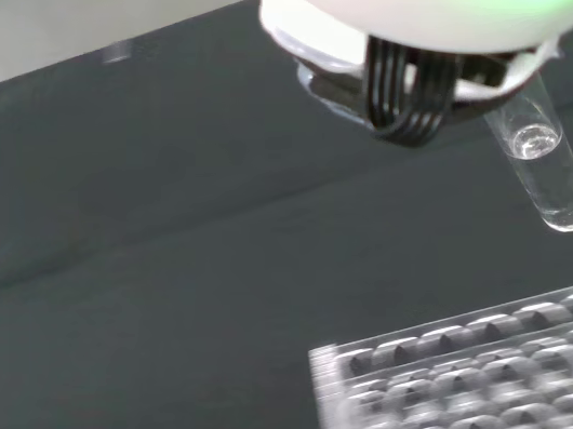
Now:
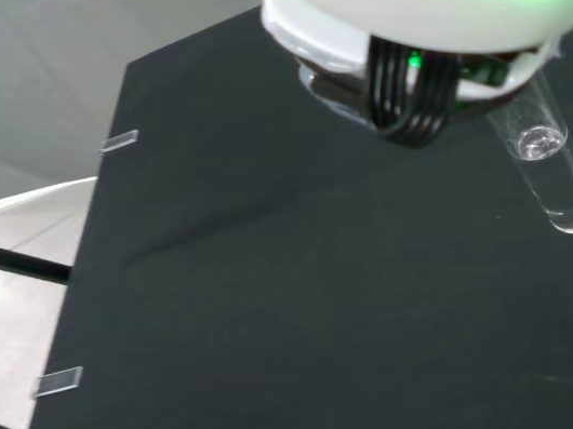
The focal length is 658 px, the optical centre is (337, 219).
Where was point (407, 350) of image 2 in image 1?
[177, 417]
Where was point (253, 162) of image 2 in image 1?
[55, 214]
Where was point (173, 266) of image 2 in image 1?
out of view
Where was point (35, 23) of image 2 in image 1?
out of view
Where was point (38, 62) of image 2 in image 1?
out of view
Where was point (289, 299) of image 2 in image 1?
[68, 363]
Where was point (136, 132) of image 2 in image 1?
out of view
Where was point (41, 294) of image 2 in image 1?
out of view
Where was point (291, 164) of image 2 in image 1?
[94, 218]
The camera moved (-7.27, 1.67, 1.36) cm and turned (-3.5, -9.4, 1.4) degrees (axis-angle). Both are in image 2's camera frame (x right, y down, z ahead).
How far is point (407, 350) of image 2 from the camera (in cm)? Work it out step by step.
In image 1: (177, 417)
Lens distortion: small
Corrected for the turn = (177, 417) rotated by (3.5, 9.4, -1.4) degrees = (294, 372)
Parallax in x = 294 - 407 = -113 px
Pixels from centre = 294 - 337 = -43 px
Depth = (focal length · move right - pixels from centre · move ahead) / parallax = (658 · (-7.27) - (-43) · 1.36) / (-113) = (-4783.66 - (-58.48)) / (-113) = -4725.18 / (-113) = 41.8 cm
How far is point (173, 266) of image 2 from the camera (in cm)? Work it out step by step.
In image 1: out of view, so can't triangulate
Depth by eye ≈ 56.2 cm
